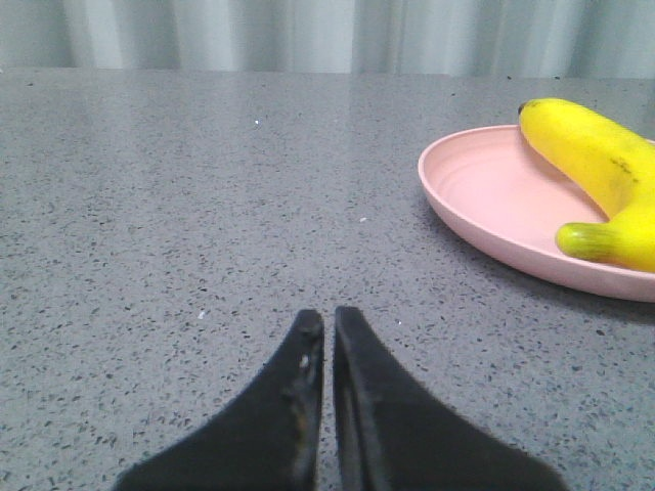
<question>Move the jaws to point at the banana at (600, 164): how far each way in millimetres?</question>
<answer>161 mm right; 1 mm up.</answer>
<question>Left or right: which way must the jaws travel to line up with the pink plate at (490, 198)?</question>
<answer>Right.</answer>
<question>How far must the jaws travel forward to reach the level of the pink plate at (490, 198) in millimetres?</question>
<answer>215 mm.</answer>
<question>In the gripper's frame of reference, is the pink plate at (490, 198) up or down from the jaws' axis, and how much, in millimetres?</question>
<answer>27 mm down.</answer>
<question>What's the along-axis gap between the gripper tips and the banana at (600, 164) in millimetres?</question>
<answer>190 mm.</answer>
